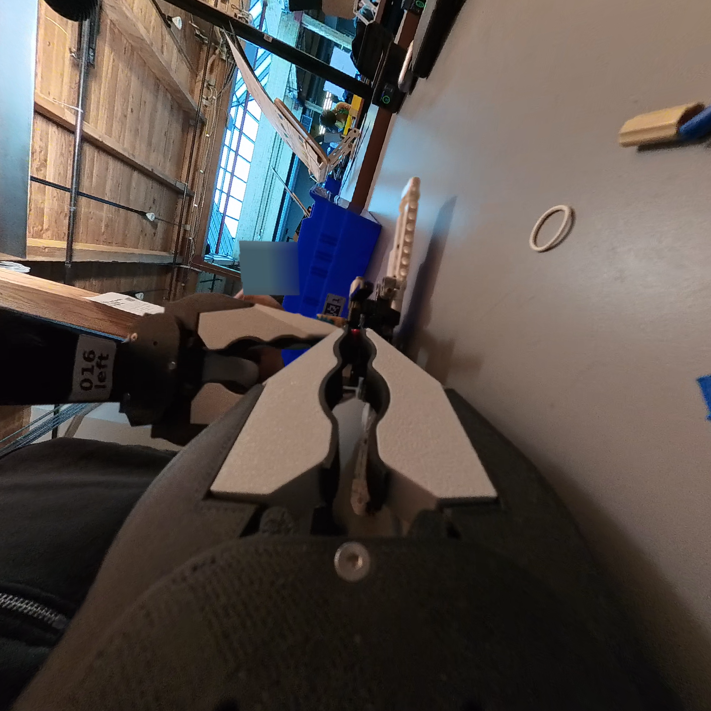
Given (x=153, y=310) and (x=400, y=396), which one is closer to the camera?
(x=400, y=396)

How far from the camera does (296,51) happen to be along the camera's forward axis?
4.031ft

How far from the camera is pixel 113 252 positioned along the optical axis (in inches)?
148.43

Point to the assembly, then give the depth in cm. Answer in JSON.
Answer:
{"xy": [379, 307], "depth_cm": 18.7}

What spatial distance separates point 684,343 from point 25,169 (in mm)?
2689

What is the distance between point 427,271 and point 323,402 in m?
0.160

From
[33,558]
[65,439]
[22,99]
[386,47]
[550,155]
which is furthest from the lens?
[22,99]

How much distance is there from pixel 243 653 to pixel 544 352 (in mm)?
106

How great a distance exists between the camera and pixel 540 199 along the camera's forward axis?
4.75 inches

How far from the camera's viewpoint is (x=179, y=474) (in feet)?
0.222

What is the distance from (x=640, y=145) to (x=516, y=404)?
84 millimetres

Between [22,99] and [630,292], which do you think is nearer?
[630,292]

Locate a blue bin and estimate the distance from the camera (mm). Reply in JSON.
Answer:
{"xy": [334, 246], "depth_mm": 413}

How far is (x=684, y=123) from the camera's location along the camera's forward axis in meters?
0.072

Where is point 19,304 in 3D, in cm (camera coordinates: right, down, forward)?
(-184.9, -28.0, 164.1)

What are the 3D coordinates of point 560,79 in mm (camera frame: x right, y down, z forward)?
(88, -118, 128)

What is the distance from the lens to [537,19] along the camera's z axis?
6.24 inches

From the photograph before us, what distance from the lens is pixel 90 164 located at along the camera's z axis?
3.406 meters

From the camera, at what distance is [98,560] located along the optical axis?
0.189m
